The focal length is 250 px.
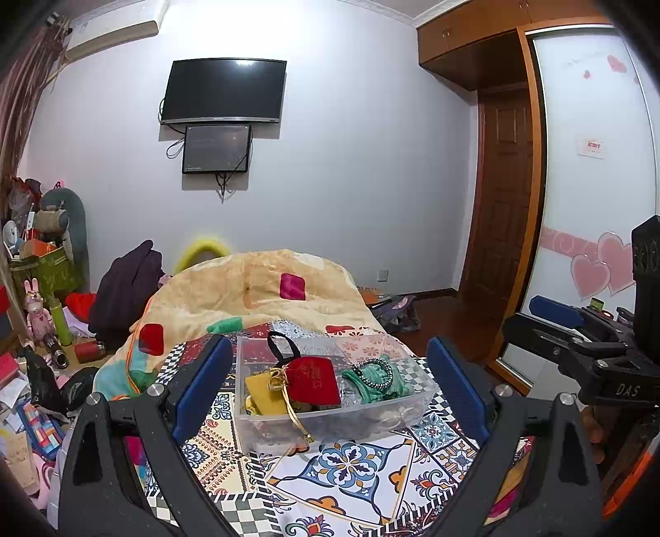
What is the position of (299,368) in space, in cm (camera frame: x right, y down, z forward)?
(-3.6, 11.8, 27.6)

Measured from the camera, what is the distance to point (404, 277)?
2.068m

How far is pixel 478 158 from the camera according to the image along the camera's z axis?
6.185ft

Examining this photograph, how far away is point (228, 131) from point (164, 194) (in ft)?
1.764

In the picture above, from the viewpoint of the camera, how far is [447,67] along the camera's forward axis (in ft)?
4.677

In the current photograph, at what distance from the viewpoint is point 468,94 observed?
174.9cm

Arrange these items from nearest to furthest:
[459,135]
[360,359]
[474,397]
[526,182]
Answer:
[474,397]
[360,359]
[526,182]
[459,135]

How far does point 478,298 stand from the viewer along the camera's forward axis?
2.001 meters

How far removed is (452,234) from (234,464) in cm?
233.8

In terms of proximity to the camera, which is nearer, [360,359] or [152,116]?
[360,359]

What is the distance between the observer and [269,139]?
1378mm

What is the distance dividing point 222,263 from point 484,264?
2.067m

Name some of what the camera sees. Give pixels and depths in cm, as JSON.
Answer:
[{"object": "yellow pouch", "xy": [260, 388], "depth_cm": 26.6}, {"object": "red pouch", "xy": [315, 379], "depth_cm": 28.1}]

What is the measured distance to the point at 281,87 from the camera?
1216mm

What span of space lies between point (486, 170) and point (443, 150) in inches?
17.80

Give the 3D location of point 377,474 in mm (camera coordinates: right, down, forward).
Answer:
(55, 245, 221)

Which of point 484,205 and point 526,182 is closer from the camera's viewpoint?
point 526,182

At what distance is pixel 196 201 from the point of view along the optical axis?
1.341 m
